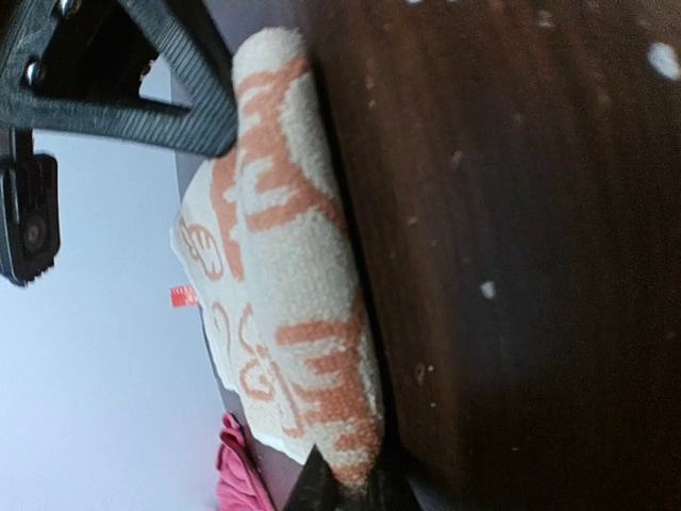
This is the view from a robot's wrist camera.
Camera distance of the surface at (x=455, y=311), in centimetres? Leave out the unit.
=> 6.3
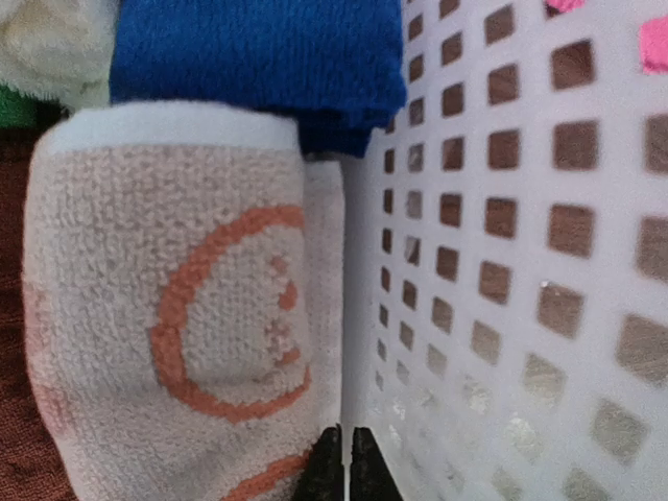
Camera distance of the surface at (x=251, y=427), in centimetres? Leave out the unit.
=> 6.4
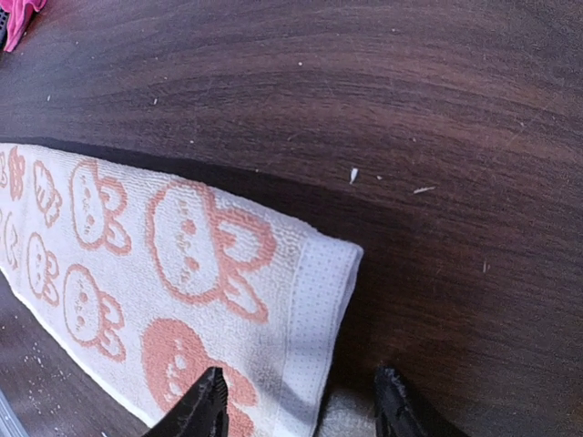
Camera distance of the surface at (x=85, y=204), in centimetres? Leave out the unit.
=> 14.1
